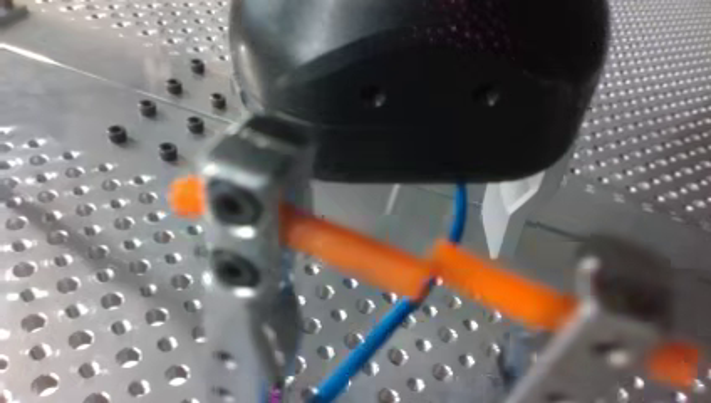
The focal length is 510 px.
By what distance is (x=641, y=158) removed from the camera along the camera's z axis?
387 millimetres

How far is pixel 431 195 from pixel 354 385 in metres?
0.136

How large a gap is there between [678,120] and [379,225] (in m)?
0.328

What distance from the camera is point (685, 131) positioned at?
43.4cm

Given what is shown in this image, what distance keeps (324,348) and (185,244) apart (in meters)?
0.084

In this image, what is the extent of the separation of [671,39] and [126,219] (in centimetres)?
63.0

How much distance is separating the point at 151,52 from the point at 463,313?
0.275m

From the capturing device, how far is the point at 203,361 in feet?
0.660

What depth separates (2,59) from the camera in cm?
31.6

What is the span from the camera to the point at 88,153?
0.893 ft

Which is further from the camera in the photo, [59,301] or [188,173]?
[188,173]

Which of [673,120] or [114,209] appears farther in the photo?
[673,120]

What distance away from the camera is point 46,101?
0.296 metres

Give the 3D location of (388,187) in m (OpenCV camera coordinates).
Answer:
(0.016, -0.018, 0.305)

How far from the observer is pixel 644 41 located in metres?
0.574

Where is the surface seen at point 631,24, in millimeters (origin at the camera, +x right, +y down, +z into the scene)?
(320, -228, 606)

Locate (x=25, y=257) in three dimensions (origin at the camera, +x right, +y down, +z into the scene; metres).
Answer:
(-0.143, 0.017, 0.218)

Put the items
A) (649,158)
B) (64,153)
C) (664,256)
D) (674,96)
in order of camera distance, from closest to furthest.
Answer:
(64,153) < (664,256) < (649,158) < (674,96)

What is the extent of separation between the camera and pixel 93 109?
11.79 inches

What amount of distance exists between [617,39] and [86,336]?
0.582 meters

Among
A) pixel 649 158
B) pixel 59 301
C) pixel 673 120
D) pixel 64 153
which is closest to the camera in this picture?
pixel 59 301

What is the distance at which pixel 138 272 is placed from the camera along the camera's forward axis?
22.7cm

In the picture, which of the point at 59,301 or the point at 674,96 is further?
the point at 674,96
